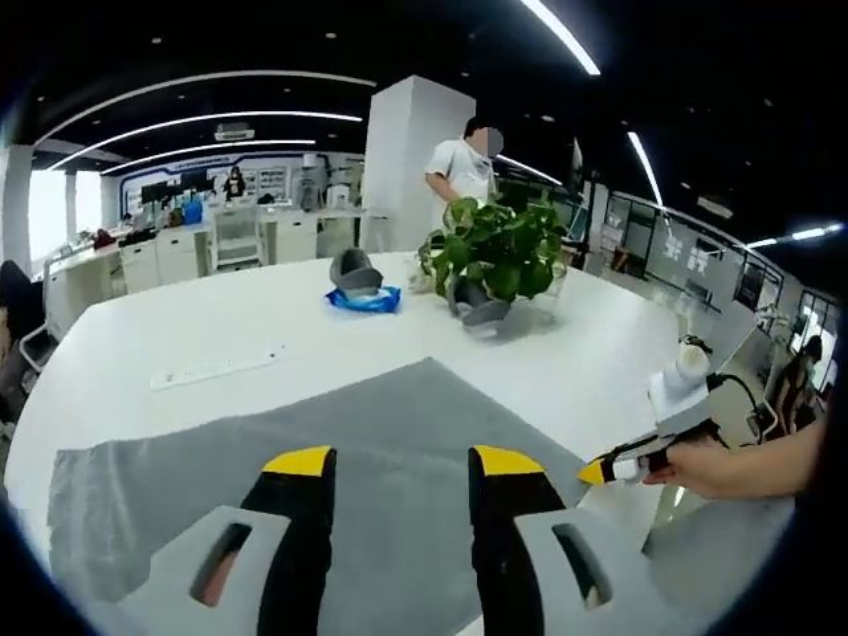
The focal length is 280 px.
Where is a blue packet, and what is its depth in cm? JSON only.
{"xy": [384, 304], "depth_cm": 63.9}
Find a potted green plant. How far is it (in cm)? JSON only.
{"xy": [505, 248], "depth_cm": 58.6}
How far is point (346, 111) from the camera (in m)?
4.09
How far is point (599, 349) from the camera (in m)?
0.59
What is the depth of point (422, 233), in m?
3.36
